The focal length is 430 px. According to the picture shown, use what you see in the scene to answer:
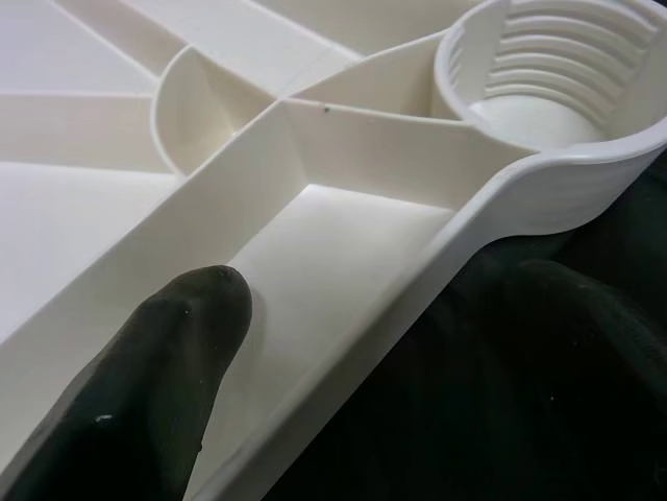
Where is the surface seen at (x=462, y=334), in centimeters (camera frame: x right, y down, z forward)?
(2.8, 2.0, 9.7)

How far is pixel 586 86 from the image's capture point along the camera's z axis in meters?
0.118

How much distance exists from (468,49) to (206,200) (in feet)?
0.260

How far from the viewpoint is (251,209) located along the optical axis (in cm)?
11.9

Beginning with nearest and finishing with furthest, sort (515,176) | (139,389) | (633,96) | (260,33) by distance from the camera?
(139,389), (515,176), (633,96), (260,33)

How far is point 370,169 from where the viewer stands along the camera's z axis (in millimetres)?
118

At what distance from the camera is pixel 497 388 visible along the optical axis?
92 mm

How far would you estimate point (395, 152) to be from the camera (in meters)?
0.110

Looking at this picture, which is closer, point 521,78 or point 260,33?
point 521,78

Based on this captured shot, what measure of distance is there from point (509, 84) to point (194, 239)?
0.102 meters

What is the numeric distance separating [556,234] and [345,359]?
70 millimetres

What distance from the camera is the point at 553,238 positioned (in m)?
0.111

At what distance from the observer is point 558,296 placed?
2.92 inches

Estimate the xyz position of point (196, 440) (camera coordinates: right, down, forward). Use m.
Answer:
(-0.027, 0.036, 0.078)

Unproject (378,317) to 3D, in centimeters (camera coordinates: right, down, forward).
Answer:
(0.8, 1.3, 8.3)

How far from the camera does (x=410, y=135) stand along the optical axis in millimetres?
103

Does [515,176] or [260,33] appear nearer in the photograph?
[515,176]

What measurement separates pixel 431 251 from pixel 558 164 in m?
0.029

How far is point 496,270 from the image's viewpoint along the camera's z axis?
10.3cm

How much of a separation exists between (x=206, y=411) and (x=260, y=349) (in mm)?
23

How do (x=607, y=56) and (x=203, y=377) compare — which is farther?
(x=607, y=56)

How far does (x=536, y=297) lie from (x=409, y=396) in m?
0.034

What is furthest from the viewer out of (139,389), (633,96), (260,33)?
(260,33)
